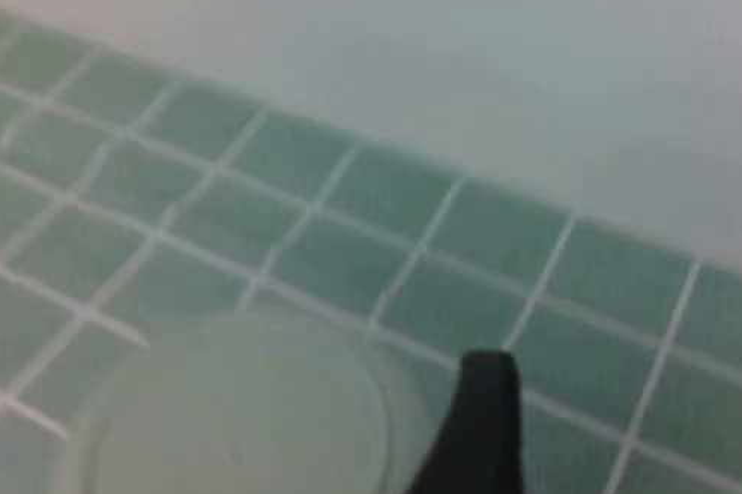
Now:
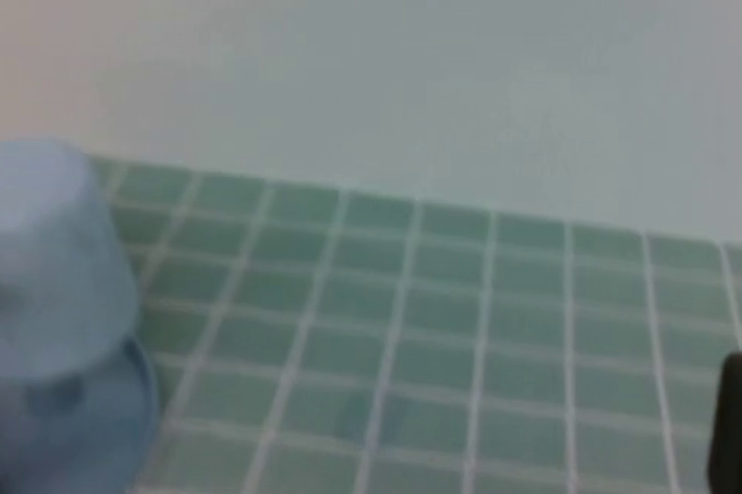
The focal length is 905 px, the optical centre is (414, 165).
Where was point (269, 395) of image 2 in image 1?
out of view
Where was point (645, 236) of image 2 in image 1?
out of view
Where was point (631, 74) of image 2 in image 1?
out of view
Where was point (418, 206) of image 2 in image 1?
out of view
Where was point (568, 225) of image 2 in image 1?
out of view
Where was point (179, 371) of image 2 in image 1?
out of view
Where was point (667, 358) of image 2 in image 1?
out of view
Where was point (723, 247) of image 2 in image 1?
out of view
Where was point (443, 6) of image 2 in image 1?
out of view
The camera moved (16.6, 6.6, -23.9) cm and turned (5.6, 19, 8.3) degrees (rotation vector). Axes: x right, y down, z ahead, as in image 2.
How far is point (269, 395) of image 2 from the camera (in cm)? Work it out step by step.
Match in image 1: out of view, so can't triangulate
Depth by eye ≈ 45.1 cm
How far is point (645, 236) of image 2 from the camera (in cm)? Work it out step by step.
Match in image 1: out of view, so can't triangulate
Depth by eye ≈ 57.9 cm
